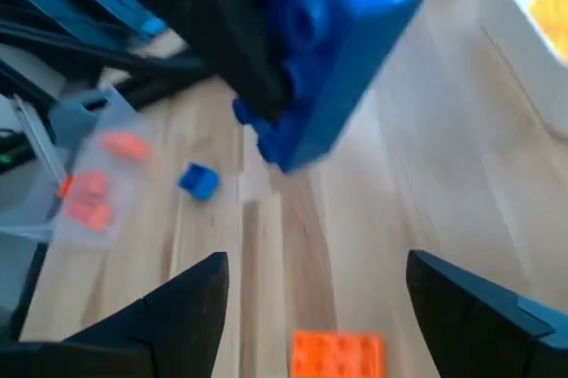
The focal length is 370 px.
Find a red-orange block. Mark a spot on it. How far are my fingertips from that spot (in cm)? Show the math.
Where the fingertips would meet: at (321, 265), depth ≈ 10.9 cm
Red-orange block: at (336, 358), depth ≈ 25.1 cm
Ahead = object depth - fingertip depth = 25.1 - 10.9 = 14.2 cm
Right of the fingertips ≈ 2.4 cm
Down from the fingertips ≈ 8.9 cm
Distance = √(ahead² + right² + down²) = √(14.2² + 2.4² + 8.9²) = 16.9 cm
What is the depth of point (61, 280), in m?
0.455
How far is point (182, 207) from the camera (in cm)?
41.8
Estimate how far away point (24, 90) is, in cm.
51.9
